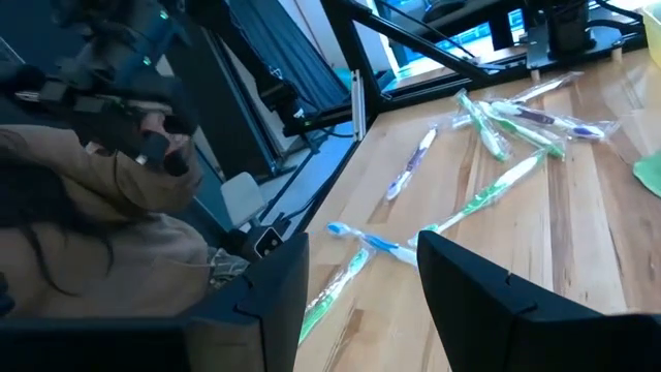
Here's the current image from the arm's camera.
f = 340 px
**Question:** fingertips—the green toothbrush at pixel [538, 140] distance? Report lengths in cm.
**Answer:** 40.2 cm

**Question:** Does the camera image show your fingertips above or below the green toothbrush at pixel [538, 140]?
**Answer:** below

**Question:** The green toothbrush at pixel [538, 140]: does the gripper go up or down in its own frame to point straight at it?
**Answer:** down

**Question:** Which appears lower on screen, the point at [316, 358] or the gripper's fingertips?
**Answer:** the point at [316, 358]

